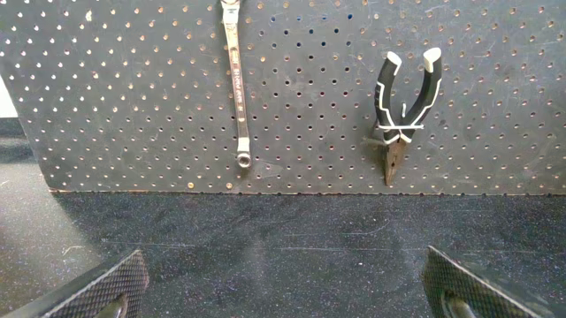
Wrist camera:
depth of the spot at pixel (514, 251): 283 mm
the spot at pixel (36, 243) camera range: 320 mm
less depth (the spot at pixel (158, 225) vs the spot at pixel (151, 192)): the spot at pixel (158, 225)
